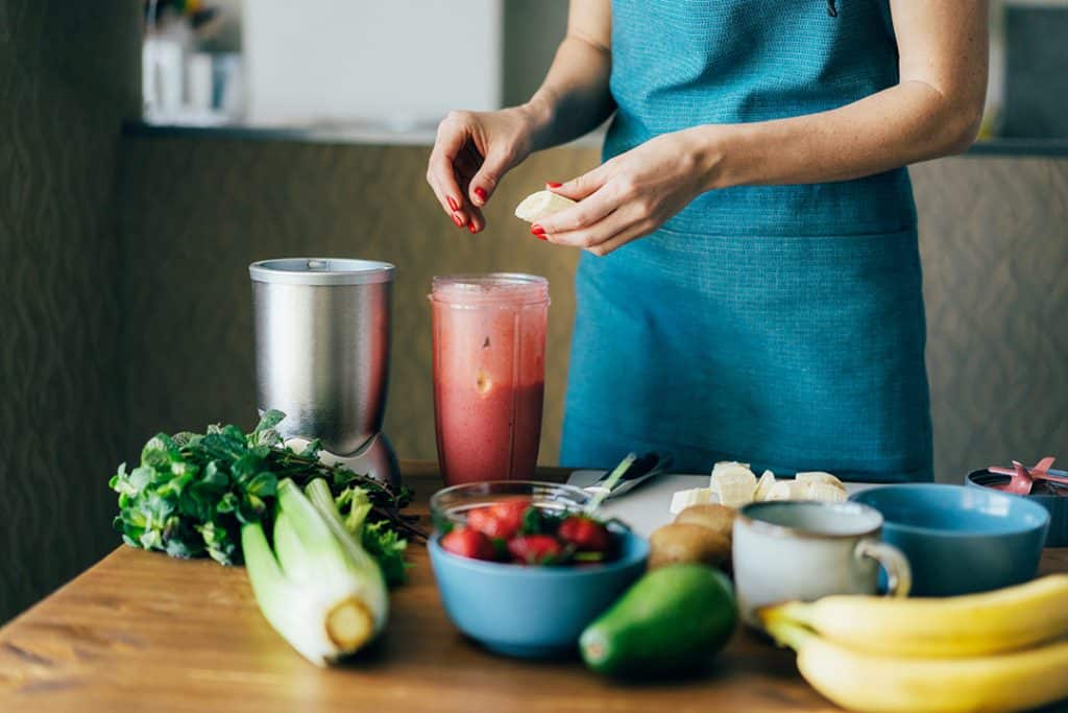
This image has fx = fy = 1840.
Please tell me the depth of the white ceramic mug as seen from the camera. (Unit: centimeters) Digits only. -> 115
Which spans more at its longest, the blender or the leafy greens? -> leafy greens
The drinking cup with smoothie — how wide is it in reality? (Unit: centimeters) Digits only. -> 9
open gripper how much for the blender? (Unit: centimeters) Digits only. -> 11
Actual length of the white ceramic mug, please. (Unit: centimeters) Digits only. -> 11
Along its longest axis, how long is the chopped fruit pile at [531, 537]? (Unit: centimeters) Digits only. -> 11
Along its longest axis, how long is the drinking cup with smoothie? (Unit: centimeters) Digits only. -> 17
